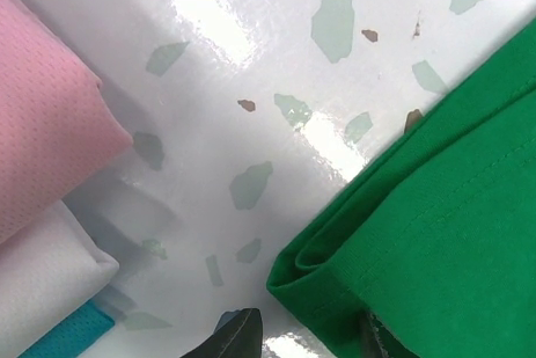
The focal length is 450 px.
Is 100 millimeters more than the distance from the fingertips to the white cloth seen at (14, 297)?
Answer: Yes.
